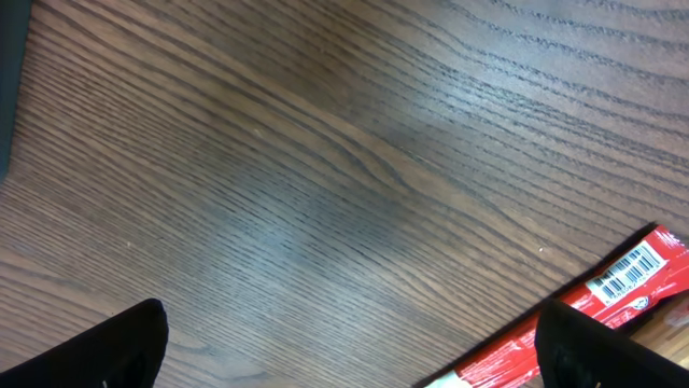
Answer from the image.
sideways offset of the thin red sachet at <603, 302> from fingertips - right: 128 mm
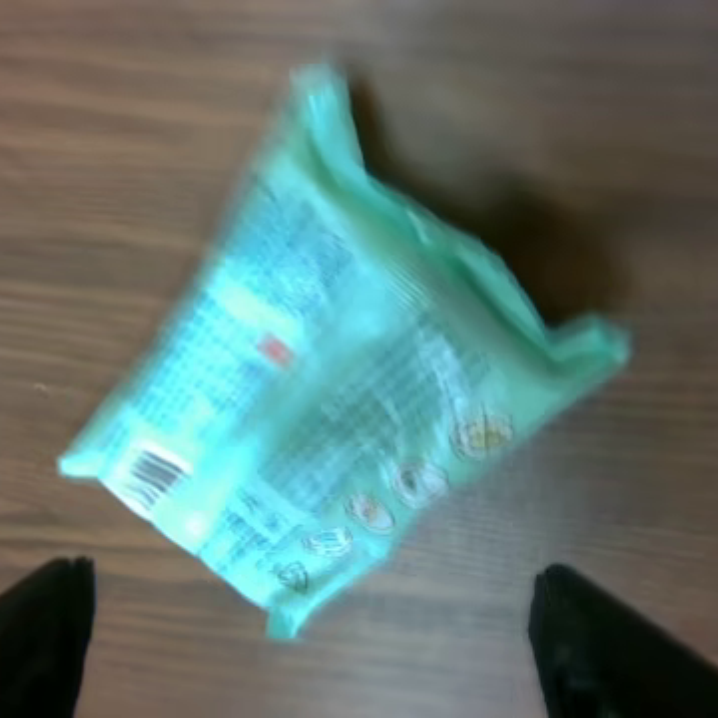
sideways offset of the small barcode at <154, 473> from fingertips - left: 38 mm
